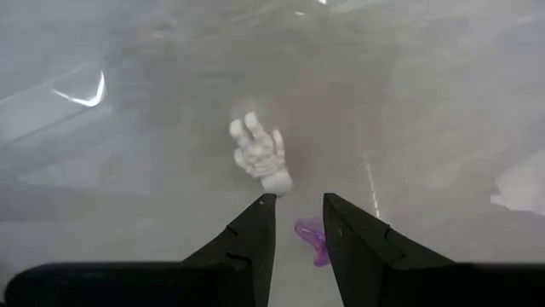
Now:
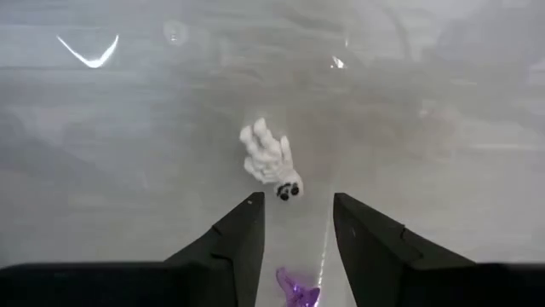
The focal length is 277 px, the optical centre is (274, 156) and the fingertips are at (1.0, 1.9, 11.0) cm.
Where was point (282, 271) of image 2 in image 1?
[300, 224]
